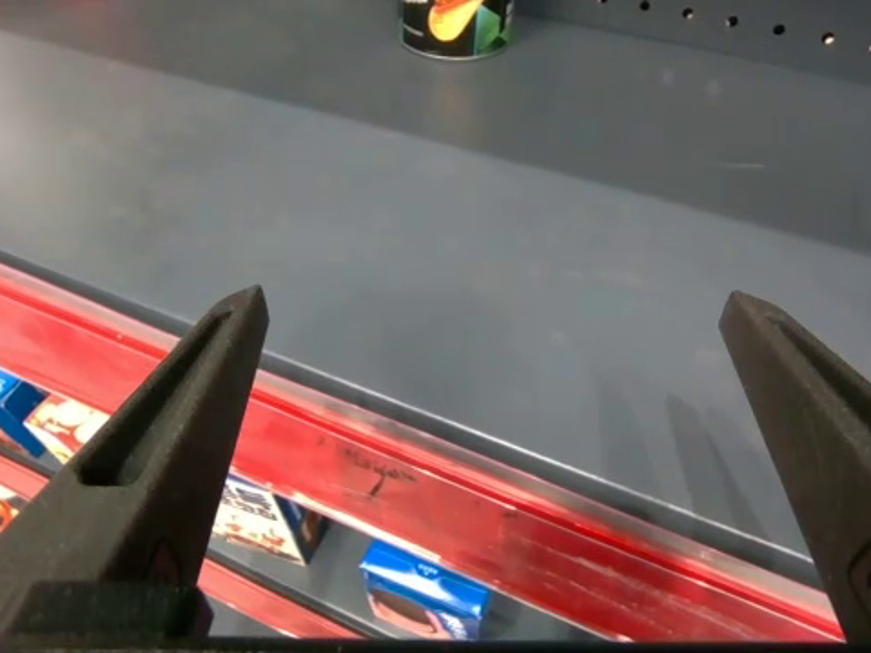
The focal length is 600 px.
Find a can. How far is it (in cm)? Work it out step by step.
Location: (456, 29)
Edges: (401, 29), (508, 29)
Size in the image = 508 - 401 = 107 px
True size ≈ 6.6 cm
Depth = focal length × true size / size in the image = 600 × 6.6 / 107 = 37.0 cm
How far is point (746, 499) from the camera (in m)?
0.18
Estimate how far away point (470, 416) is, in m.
0.20
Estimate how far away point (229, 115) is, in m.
0.32
